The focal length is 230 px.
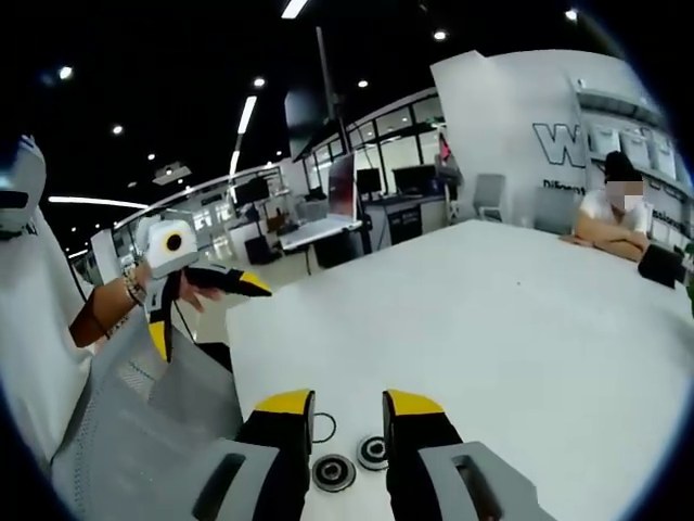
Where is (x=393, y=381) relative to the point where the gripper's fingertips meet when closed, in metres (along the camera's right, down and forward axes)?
(0.054, 0.078, 0.155)

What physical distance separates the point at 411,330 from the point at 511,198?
2.24m

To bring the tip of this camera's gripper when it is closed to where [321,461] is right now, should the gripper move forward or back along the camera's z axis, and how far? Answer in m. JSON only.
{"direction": "forward", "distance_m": 0.045}

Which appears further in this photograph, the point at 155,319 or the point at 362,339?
the point at 362,339

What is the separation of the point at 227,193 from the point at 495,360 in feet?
18.65

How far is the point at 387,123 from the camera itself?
336.3 cm

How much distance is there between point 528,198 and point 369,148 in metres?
3.17

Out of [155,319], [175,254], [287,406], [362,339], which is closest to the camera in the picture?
[287,406]

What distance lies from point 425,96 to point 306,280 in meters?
3.42

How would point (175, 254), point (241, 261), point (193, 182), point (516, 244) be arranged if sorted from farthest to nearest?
point (193, 182)
point (241, 261)
point (516, 244)
point (175, 254)

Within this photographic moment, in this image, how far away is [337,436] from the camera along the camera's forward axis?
0.21 m

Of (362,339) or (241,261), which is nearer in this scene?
(362,339)

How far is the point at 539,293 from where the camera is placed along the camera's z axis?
372mm

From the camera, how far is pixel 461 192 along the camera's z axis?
218.6cm

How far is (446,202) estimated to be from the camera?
7.653 ft

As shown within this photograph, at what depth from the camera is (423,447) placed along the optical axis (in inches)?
2.30

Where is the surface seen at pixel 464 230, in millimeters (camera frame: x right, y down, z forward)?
(501, -200, 897)

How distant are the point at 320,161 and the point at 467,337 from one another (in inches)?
221.12

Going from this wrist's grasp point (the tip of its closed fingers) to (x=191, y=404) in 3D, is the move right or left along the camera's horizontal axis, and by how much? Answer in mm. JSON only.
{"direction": "left", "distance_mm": 203}

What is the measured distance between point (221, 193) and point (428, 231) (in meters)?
4.64

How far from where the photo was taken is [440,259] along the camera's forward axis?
0.63 meters

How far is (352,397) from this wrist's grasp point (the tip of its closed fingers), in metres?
0.17

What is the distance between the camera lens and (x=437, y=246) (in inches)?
29.61

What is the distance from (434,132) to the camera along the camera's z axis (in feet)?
9.22

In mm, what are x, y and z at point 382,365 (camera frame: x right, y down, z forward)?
(47, 128, 312)

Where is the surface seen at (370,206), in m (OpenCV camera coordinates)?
(0.199, -0.668, 2.124)

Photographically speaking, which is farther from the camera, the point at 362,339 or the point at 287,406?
the point at 362,339
